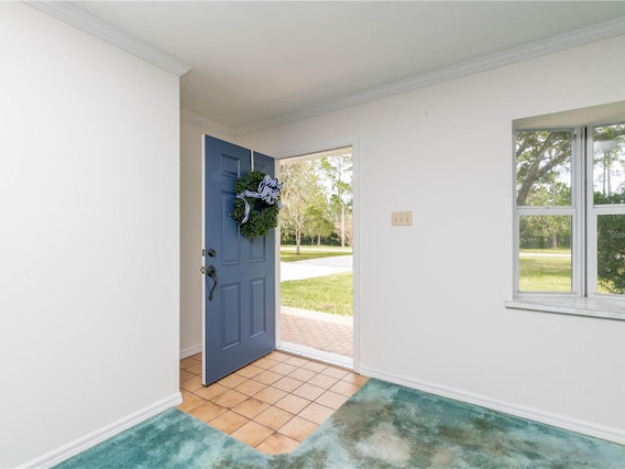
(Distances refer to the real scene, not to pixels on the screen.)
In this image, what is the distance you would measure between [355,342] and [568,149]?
2.14m

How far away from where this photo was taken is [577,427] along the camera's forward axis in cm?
204

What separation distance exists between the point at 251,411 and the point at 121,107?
6.94ft

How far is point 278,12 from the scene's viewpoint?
5.73 ft

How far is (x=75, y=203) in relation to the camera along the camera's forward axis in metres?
1.71

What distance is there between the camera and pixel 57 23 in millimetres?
1632

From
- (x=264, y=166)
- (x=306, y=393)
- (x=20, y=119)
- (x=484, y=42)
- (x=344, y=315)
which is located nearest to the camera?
(x=20, y=119)

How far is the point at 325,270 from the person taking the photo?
9356 mm

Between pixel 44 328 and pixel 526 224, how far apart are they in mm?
3087

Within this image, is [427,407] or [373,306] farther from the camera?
[373,306]

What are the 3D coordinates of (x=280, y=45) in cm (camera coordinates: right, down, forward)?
(-21, -118, 204)

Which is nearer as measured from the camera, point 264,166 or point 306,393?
point 306,393

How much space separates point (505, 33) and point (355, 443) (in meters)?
2.55

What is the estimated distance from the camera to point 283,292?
6654mm

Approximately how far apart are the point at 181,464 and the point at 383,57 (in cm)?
270

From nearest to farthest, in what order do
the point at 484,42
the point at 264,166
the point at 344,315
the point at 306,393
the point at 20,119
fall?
the point at 20,119, the point at 484,42, the point at 306,393, the point at 264,166, the point at 344,315

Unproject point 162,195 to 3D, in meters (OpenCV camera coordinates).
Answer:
(-1.01, -0.26, 2.15)

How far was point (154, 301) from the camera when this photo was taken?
2106 millimetres

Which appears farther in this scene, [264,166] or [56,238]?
[264,166]

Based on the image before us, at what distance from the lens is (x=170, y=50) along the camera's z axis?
80.9 inches

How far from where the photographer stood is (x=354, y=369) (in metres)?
2.82

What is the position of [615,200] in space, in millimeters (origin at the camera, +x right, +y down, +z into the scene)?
(1981, -220, 2244)

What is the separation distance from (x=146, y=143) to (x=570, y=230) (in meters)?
2.94
